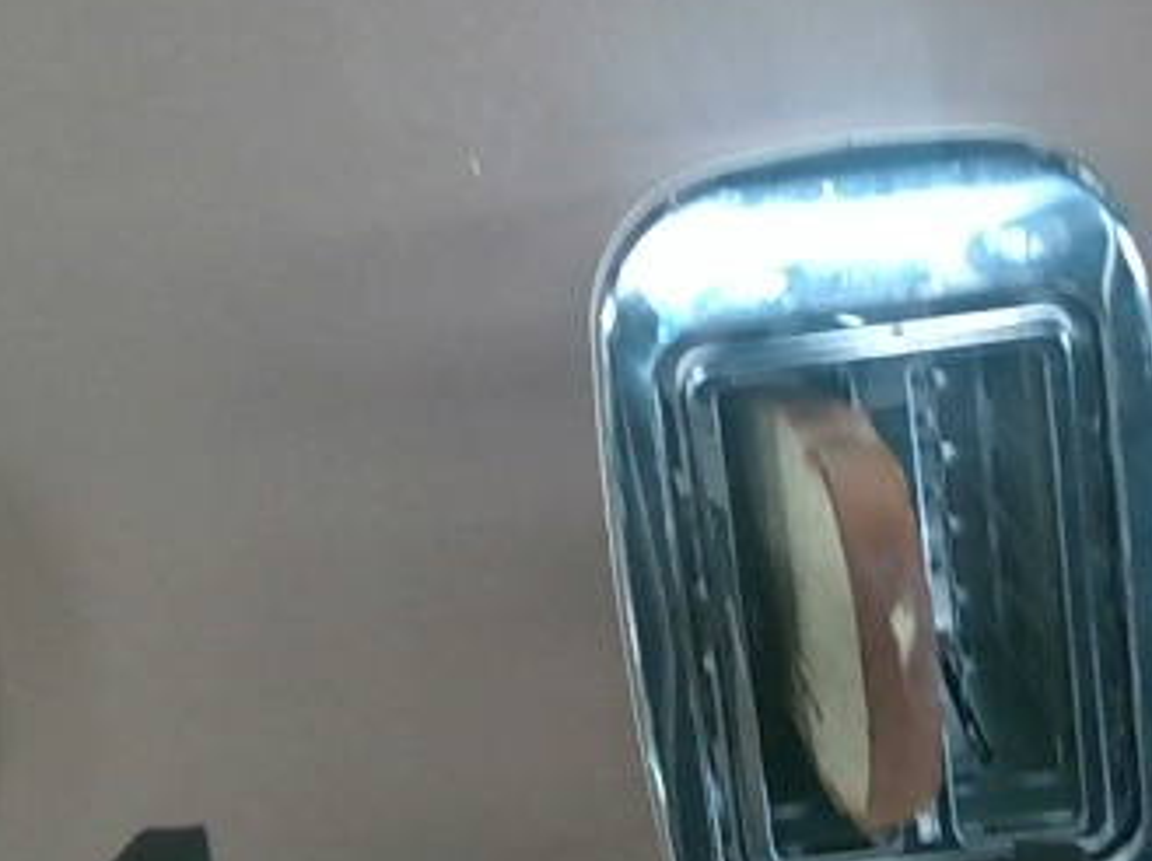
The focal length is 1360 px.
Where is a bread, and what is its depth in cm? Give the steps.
Position in the image: (828, 484)
Edge pixels: (812, 393), (894, 826)
Size in the image = √((894 - 812)² + (826 - 393)²) = 441 px
True size ≈ 11.2 cm
Depth = focal length · true size / size in the image = 1360 · 11.2 / 441 = 34.5 cm
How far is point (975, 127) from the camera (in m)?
0.532
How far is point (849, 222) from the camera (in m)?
0.356
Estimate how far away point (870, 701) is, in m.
0.320
